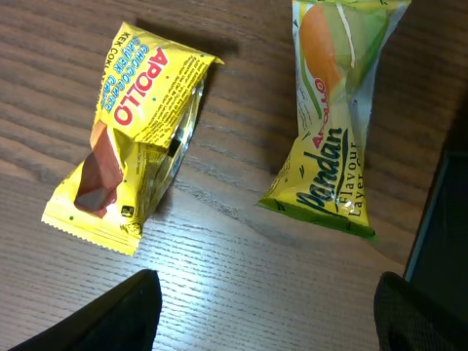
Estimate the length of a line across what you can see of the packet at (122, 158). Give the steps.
Actual size ≈ 10.6 cm
Edge pixels: (89, 241), (171, 42)
Apparent size = √((171 − 89)² + (241 − 42)²) = 215 px
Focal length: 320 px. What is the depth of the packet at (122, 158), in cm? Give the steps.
Depth = focal length × actual size ÷ apparent size = 320 × 10.6 ÷ 215 = 15.8 cm
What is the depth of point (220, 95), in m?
0.171
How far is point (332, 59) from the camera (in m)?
0.136
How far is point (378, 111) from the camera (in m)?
0.171
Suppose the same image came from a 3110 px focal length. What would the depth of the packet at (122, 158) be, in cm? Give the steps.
Depth = focal length × actual size ÷ apparent size = 3110 × 10.6 ÷ 215 = 153.3 cm
